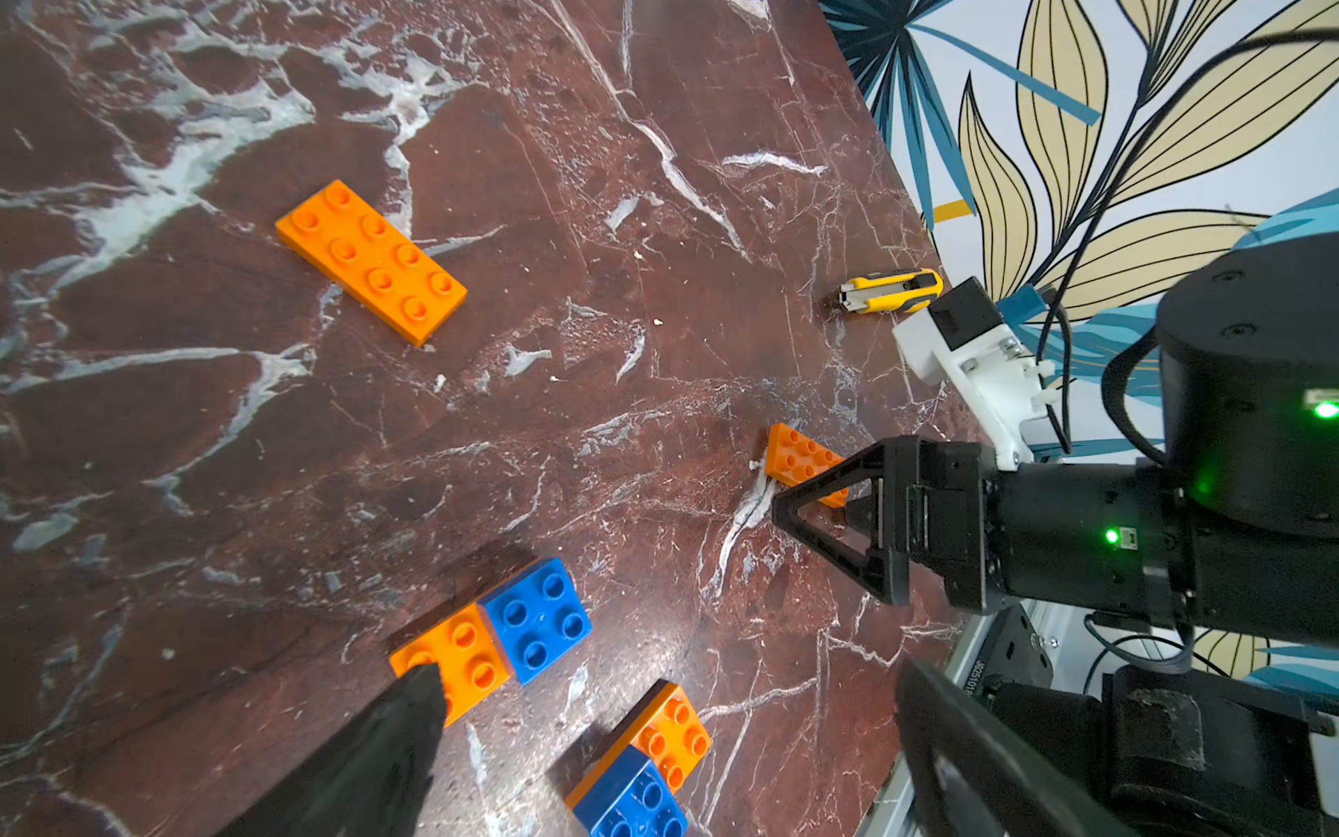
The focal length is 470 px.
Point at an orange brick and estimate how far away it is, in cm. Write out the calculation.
Position in the image: (337, 231)
Edges: (345, 290), (396, 230)
Size in pixels = √((396 - 345)² + (290 - 230)²) = 79 px
Physical size ≈ 3.2 cm
Distance = focal length × physical size / size in pixels = 470 × 3.2 / 79 = 19.0 cm
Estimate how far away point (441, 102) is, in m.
0.238
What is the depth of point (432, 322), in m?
0.202
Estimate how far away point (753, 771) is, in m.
0.244
